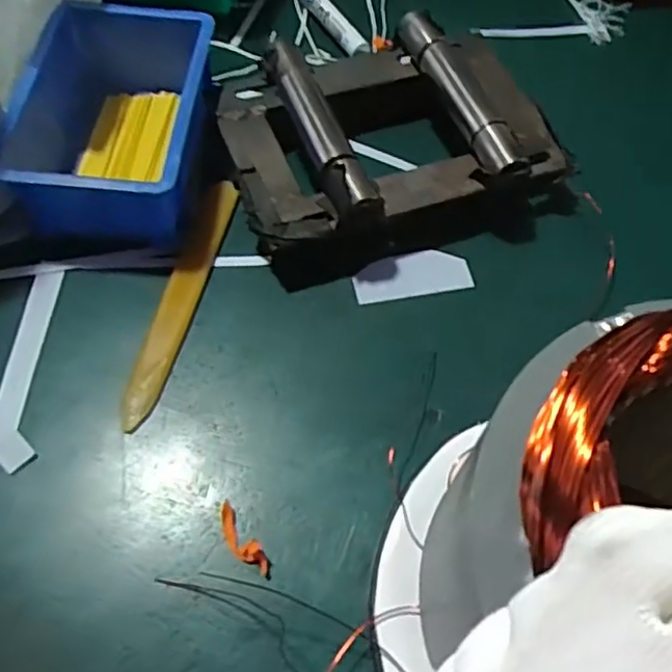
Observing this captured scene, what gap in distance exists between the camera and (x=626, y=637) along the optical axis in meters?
0.11

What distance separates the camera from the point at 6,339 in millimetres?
366

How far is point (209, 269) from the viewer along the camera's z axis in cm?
39.6

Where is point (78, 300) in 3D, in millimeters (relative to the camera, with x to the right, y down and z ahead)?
(-146, -20, 385)

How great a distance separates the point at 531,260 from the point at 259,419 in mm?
194

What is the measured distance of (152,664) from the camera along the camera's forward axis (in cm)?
29.0

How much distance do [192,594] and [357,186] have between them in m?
0.22

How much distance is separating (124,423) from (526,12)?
1.440ft

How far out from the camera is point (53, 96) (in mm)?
414

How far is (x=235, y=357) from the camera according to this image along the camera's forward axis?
37.1cm

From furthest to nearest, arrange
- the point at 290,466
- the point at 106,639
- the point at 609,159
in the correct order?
the point at 609,159, the point at 290,466, the point at 106,639

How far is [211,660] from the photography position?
29.2 cm

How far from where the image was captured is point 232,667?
11.45 inches

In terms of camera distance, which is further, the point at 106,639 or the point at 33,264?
the point at 33,264

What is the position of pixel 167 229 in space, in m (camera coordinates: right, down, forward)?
(-0.100, -0.063, 0.401)

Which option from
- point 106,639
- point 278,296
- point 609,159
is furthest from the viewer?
point 609,159

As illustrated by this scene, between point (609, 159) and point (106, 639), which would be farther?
point (609, 159)

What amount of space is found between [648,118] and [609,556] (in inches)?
17.89

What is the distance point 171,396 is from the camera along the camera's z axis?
0.35 metres

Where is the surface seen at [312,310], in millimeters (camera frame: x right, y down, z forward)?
(-14, -15, 386)

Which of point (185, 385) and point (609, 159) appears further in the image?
point (609, 159)

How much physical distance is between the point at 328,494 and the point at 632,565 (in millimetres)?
226

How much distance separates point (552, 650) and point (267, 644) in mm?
204
